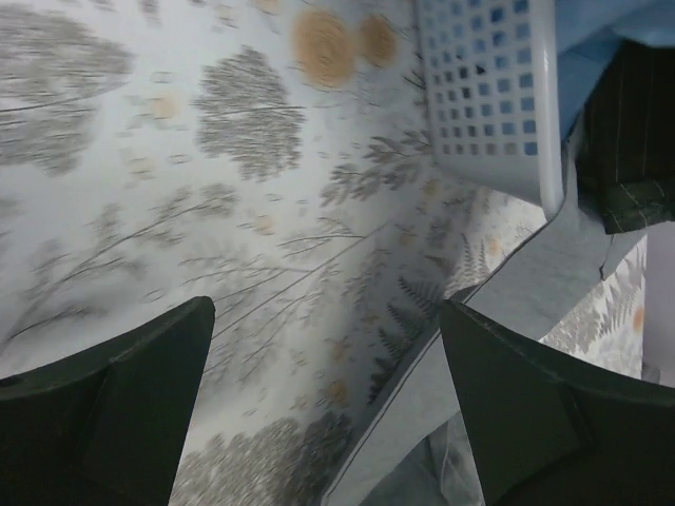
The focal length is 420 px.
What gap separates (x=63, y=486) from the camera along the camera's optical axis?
0.230 ft

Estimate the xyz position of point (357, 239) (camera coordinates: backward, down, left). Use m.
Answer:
(-0.256, -0.011, -0.017)

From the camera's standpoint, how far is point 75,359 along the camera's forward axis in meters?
0.087

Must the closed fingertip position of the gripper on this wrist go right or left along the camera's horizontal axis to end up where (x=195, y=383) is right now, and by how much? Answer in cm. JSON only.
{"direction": "left", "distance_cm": 4.1}

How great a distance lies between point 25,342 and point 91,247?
44 mm

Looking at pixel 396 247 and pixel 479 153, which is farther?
pixel 396 247

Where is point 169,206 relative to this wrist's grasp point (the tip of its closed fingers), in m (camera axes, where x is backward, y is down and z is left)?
(-0.037, -0.041, 0.071)

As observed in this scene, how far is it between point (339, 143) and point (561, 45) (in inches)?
4.55

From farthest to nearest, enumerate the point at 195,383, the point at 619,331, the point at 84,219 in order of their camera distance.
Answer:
the point at 619,331 → the point at 84,219 → the point at 195,383

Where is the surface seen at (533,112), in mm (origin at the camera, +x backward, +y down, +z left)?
(-184, -65, -92)

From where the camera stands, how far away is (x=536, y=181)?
0.195 metres

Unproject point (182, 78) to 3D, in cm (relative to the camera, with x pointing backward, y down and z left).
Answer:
(-18.3, -7.9, 6.5)

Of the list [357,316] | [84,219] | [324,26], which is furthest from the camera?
[357,316]

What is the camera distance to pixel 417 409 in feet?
0.758

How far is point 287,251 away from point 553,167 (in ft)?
0.445

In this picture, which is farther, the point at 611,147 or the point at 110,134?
the point at 611,147

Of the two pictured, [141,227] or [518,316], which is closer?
[141,227]

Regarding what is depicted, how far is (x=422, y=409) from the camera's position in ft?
0.760

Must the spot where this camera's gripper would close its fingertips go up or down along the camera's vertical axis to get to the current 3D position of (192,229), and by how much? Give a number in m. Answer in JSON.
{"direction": "up", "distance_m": 0.031}

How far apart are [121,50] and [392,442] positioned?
0.234 meters

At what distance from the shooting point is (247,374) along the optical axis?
0.223 metres

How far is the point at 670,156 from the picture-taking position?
0.664ft

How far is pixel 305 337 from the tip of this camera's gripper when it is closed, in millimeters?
98

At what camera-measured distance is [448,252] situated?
0.311 metres

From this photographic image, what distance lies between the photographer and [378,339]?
28.0 centimetres

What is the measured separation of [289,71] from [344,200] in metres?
0.077

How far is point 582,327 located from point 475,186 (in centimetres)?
28.0
